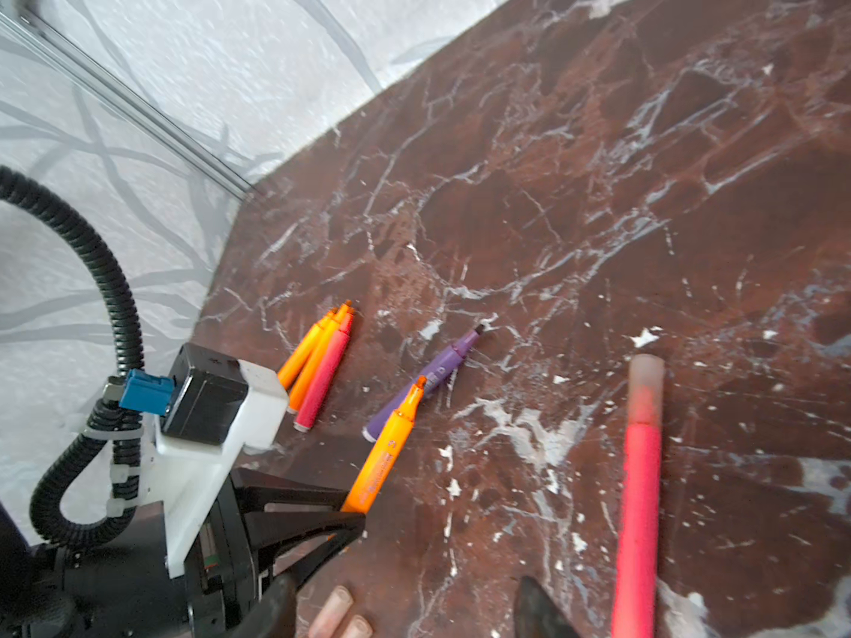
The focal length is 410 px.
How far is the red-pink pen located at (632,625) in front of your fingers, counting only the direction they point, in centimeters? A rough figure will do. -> About 5cm
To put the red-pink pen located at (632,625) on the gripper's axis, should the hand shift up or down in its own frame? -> Down
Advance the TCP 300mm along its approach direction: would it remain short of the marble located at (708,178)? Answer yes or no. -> No
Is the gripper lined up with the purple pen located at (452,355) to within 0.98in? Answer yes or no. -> No
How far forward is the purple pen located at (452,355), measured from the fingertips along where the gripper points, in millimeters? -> About 205mm
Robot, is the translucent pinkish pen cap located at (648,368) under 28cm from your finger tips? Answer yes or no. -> Yes
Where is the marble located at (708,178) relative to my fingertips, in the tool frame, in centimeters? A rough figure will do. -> Right: 18cm, then up: 7cm, then forward: 19cm
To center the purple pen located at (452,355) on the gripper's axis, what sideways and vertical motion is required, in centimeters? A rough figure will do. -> Right: 4cm, then down: 4cm
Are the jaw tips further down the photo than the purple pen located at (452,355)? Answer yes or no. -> Yes
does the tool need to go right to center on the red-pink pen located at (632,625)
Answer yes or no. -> Yes
